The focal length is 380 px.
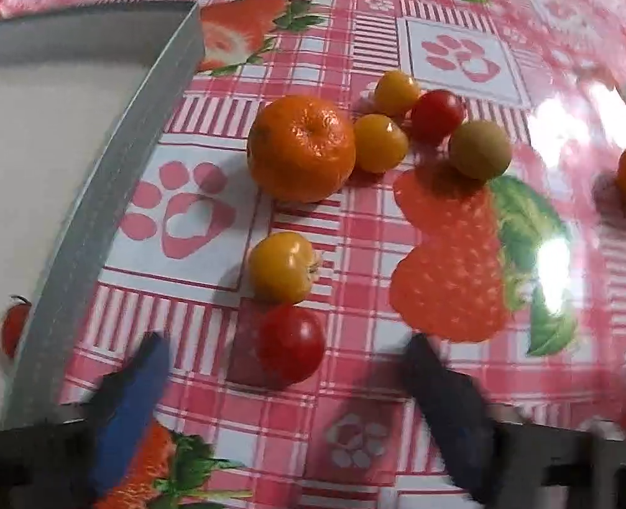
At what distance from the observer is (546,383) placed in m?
0.121

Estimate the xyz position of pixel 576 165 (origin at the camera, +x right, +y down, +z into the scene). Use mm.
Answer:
(140, -45, 164)

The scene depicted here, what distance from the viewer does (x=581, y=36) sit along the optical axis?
22.5cm

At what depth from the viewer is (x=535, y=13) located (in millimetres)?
230

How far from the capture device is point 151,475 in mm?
105

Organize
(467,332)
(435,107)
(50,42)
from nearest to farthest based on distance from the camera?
(467,332), (435,107), (50,42)

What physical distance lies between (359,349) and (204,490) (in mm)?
71

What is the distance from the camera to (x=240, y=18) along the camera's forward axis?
0.200 meters

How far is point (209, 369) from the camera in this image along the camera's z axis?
0.397ft

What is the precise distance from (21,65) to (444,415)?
297mm

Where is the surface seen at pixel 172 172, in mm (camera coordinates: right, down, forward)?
(-59, -34, 152)

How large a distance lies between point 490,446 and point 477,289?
7.7cm

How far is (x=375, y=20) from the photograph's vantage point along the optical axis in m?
0.203

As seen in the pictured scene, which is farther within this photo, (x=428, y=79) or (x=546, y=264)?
(x=428, y=79)

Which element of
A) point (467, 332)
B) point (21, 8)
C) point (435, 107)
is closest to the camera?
point (467, 332)

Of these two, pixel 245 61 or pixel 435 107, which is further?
pixel 245 61

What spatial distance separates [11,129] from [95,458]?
193 millimetres

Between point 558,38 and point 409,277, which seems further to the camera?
point 558,38

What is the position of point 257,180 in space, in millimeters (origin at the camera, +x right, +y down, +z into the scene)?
(-20, -26, 134)

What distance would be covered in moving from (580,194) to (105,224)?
21.2cm

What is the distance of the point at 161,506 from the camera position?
0.101 m

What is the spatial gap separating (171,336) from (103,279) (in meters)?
0.037

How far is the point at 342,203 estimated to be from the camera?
0.148 m
